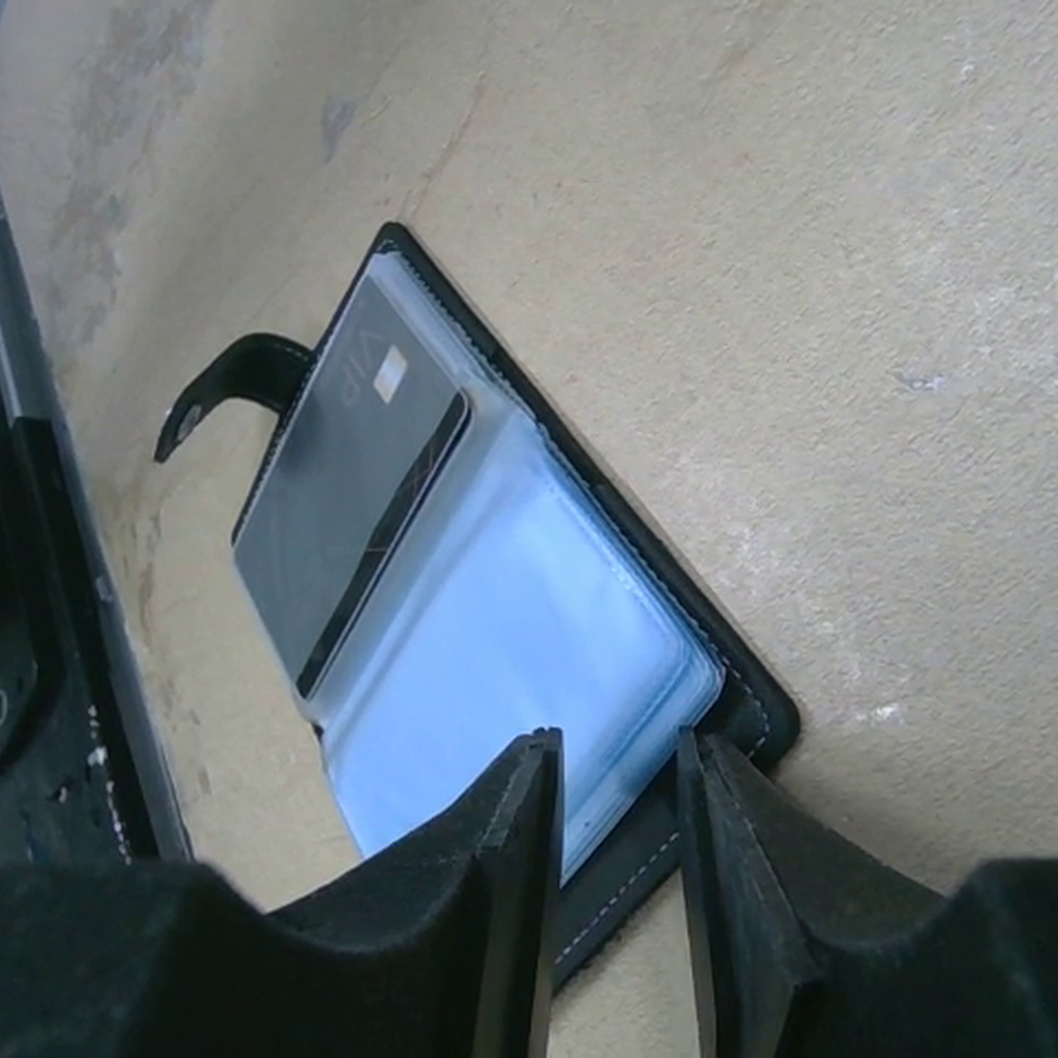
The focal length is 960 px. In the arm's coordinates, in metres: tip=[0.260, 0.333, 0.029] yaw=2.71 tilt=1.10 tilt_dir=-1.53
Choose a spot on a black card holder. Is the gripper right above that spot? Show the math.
Black card holder: at (750, 717)
Spot straight below the gripper: (666, 708)
Offset right in the picture ≈ 0.014 m
Offset up in the picture ≈ -0.001 m
Picture right, in the arm's axes = (cos(yaw), sin(yaw)) = (cos(2.71), sin(2.71)) = (-0.908, 0.418)
Picture up, in the arm's axes = (-sin(yaw), cos(yaw)) = (-0.418, -0.908)
Move = offset right * picture right + offset up * picture up = 0.014 * (-0.908, 0.418) + (-0.001) * (-0.418, -0.908) = (-0.012, 0.007) m
Target = tip + move = (0.260, 0.333) + (-0.012, 0.007) = (0.248, 0.340) m
Distance to move = sqrt((-0.012)^2 + 0.007^2) = 0.014 m
Lined up (within 0.02 m)? 0.014 < 0.02, so yes
